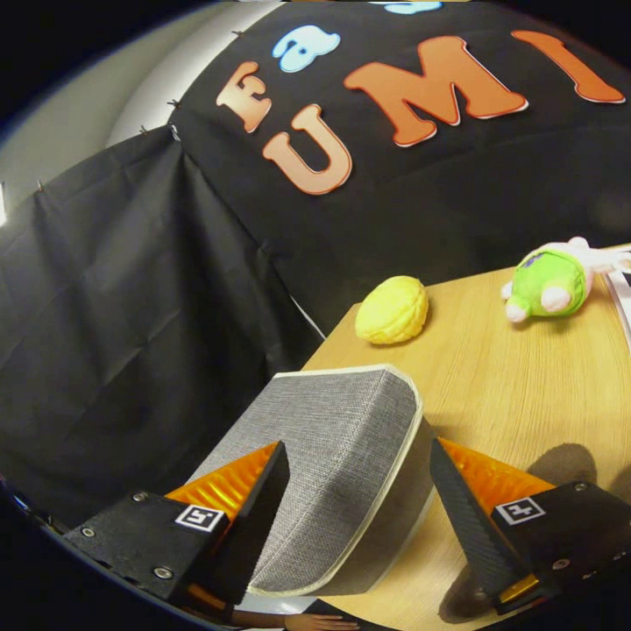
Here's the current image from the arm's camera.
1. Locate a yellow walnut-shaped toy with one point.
column 393, row 308
